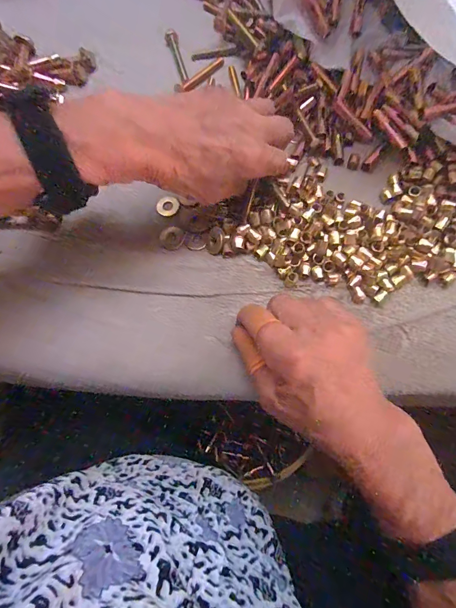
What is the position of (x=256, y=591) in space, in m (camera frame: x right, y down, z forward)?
(0.020, 0.199, 0.242)

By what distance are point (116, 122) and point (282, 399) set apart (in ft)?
0.639

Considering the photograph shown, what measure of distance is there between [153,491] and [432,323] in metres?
0.277

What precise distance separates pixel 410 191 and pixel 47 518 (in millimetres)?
358

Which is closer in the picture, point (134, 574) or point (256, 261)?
point (134, 574)

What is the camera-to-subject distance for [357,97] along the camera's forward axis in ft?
0.989

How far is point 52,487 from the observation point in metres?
0.230

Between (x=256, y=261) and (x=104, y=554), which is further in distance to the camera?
(x=256, y=261)

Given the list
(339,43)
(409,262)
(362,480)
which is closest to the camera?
(362,480)

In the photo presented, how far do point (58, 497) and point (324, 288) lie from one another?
0.795ft

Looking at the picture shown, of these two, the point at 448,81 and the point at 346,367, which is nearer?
the point at 346,367

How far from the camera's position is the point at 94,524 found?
0.223m

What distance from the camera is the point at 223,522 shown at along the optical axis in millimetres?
292

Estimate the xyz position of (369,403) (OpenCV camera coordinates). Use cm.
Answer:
(8.8, 6.1, 21.0)

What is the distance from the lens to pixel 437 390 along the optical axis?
25.8 centimetres

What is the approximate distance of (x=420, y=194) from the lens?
0.276 m

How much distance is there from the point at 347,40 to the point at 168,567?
44.8 cm

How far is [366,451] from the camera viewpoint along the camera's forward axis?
0.666 feet

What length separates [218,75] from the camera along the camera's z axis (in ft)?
1.092

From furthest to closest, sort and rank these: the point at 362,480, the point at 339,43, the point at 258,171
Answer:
the point at 339,43
the point at 258,171
the point at 362,480

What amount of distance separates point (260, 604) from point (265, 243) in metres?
0.256

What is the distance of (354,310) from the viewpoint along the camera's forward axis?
0.878 ft

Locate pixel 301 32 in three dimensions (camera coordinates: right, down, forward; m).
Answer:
(0.065, -0.243, 0.288)
